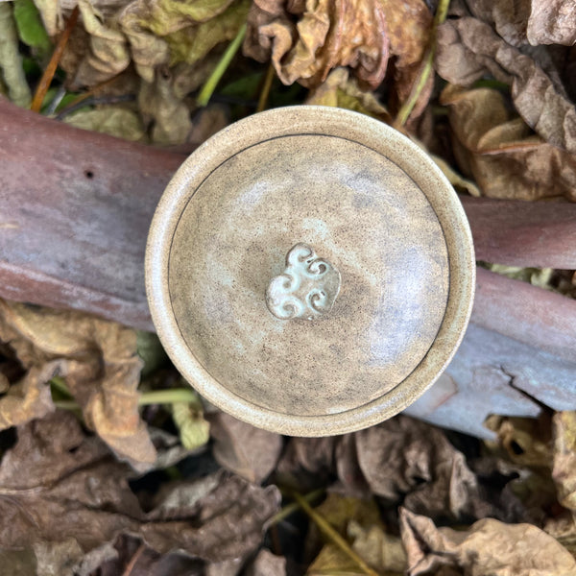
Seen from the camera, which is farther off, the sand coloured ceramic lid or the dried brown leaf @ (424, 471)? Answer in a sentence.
The dried brown leaf is further away.

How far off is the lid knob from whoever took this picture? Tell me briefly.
Roughly 27.6 cm from the viewpoint.

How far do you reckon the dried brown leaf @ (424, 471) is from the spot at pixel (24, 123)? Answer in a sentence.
It comes to 20.1 cm.

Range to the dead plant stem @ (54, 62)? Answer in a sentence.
The dead plant stem @ (54, 62) sits about 35.3 cm away.

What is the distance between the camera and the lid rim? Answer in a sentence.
That's 29.1 cm.

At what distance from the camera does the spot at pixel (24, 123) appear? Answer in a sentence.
Its depth is about 32.1 cm.

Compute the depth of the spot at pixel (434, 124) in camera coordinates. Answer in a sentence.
It's roughly 37.2 cm from the lens.

